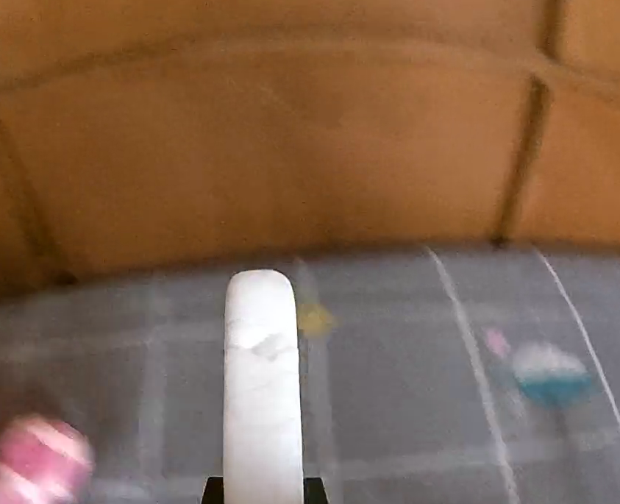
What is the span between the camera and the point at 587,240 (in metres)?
0.40

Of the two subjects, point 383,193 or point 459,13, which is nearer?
point 459,13

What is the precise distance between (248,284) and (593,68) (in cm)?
33.1

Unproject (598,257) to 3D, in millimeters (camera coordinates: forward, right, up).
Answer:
(378, 279, 13)

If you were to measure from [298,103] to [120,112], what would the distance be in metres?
0.11

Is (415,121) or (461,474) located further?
(415,121)

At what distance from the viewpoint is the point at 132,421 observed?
0.768 ft

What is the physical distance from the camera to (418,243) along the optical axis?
0.38 meters

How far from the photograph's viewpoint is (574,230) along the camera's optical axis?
15.23 inches

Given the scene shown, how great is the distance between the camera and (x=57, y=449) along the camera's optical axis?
0.621ft

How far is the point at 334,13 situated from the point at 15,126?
0.22 m

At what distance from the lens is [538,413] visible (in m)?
0.25

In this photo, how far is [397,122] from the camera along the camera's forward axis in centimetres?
30.8

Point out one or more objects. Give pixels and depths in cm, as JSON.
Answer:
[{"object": "white bar", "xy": [262, 416], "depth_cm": 10.1}]

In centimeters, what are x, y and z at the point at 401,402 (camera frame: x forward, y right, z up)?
(25.2, 5.5, -8.6)

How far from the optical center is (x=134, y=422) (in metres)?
0.23

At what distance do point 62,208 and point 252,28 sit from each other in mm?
186

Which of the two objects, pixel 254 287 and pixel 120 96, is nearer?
pixel 254 287
